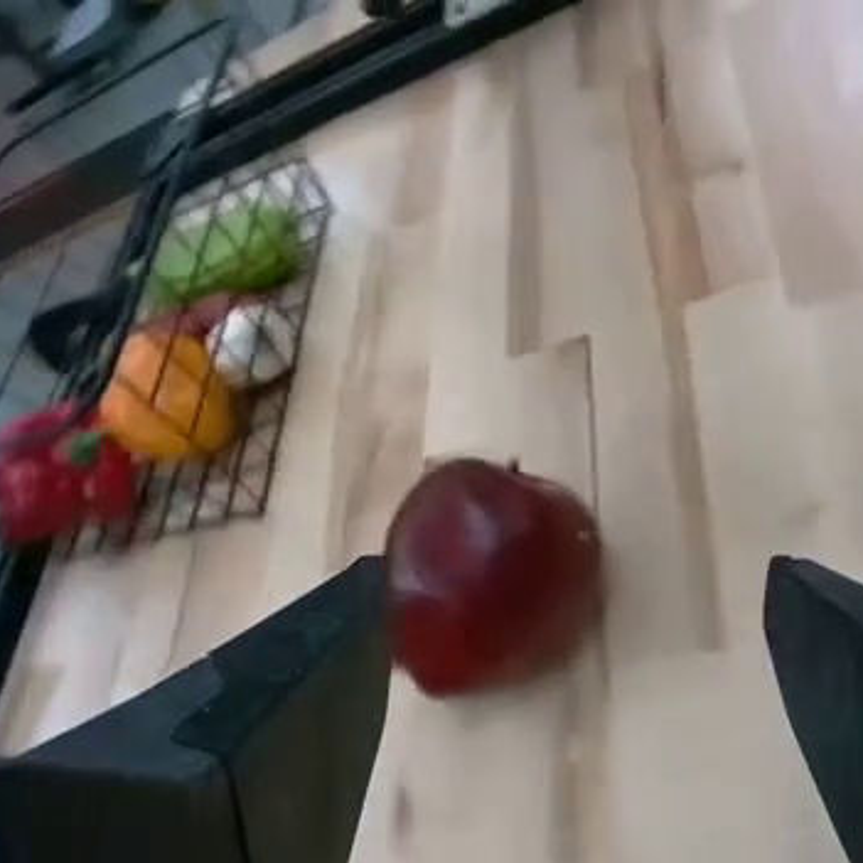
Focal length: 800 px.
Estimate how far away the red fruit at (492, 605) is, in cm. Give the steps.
Physical span ≈ 7.5 cm
Edges: (492, 463), (492, 687)
Apparent span = 687 − 463 = 224 px
Distance from the camera = focal length × physical span / apparent span = 800 × 7.5 / 224 = 26.8 cm
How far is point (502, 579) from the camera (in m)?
0.251
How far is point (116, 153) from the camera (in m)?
3.103
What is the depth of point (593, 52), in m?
0.476
